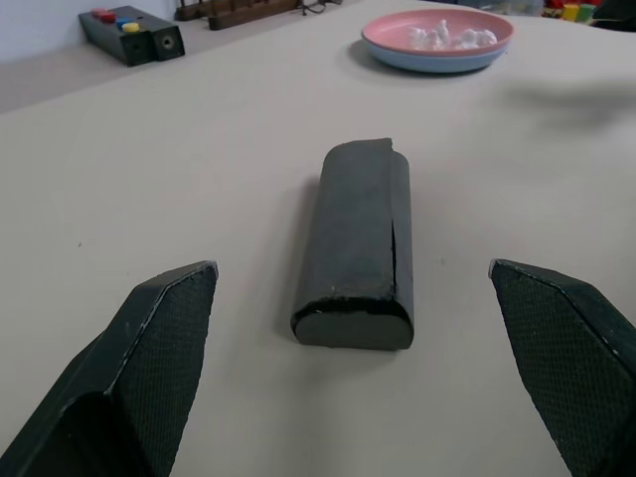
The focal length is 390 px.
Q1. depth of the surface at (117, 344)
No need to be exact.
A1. ~6 cm

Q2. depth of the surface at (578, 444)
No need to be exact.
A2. ~7 cm

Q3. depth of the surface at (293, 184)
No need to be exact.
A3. ~30 cm

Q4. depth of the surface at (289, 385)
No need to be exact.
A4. ~18 cm

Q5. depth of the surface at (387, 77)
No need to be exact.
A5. ~48 cm

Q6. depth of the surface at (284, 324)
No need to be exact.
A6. ~21 cm

